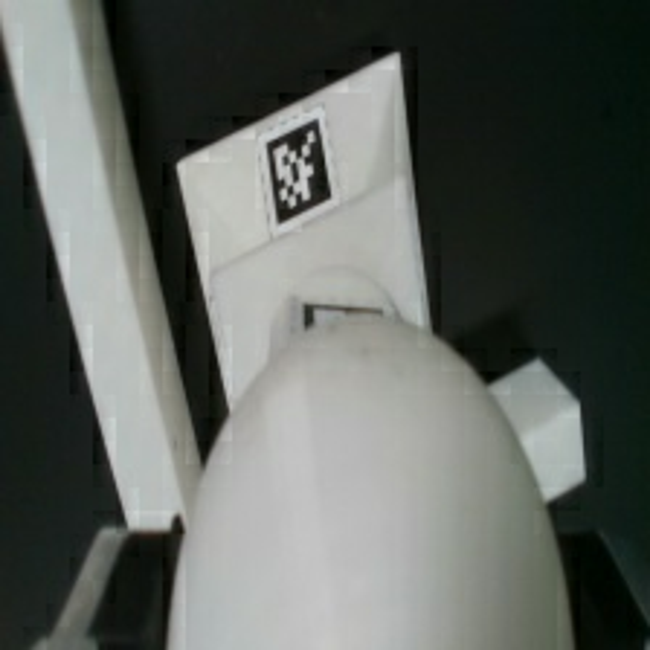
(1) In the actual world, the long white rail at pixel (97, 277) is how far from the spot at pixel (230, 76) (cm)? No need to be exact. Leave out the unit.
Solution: 6
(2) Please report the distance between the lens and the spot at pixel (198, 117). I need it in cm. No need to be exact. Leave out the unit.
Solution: 18
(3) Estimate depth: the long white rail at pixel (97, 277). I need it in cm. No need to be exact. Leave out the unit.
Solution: 16
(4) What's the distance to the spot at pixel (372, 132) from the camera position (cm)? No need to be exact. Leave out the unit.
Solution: 18
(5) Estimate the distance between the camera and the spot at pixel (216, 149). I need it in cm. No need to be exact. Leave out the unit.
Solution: 17
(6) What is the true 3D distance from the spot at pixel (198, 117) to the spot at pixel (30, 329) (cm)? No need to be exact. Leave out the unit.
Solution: 8
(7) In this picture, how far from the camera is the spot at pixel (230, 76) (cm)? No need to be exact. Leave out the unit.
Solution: 18
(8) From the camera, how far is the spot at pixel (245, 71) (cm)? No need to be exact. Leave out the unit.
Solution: 18
